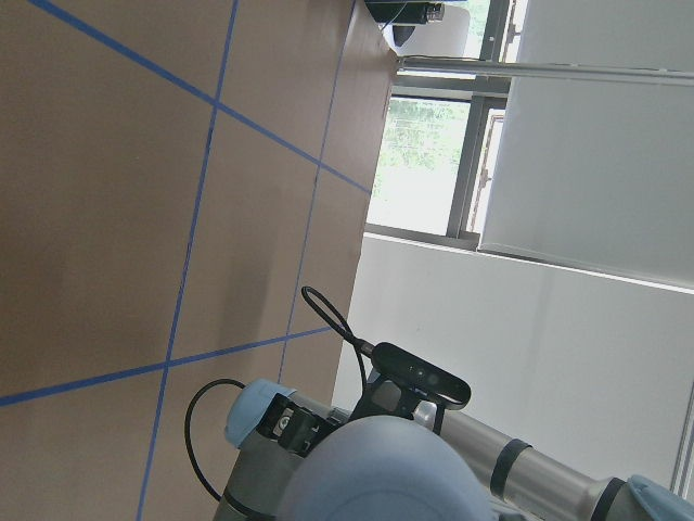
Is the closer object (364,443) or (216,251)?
(364,443)

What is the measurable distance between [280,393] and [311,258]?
0.542 meters

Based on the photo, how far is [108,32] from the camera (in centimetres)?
54.4

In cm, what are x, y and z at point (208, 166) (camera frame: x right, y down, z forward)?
(-20.3, -14.1, 74.0)

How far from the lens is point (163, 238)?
0.688 meters

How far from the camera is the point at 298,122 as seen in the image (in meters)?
0.945

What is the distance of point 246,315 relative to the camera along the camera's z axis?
0.906m

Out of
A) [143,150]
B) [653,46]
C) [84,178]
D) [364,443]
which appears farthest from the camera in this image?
[653,46]

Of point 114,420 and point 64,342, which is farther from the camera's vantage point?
point 114,420

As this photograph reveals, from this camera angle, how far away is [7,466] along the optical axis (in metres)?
0.529

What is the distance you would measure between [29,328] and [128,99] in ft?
0.909

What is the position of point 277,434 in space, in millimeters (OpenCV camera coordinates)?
(-69, 170, 497)

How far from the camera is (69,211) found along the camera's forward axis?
547mm

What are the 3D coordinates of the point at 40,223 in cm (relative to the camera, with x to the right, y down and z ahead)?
(-31.7, -4.1, 51.9)

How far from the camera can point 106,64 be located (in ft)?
1.806

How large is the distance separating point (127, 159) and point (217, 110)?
0.177 meters

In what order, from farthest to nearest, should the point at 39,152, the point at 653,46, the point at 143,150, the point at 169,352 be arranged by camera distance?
the point at 653,46 > the point at 169,352 > the point at 143,150 > the point at 39,152

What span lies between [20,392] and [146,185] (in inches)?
10.85

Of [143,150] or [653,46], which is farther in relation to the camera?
[653,46]

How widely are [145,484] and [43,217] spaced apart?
0.433 m

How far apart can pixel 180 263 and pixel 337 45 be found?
579mm

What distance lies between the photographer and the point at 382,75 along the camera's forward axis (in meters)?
1.269

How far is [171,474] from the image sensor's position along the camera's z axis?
0.787 metres
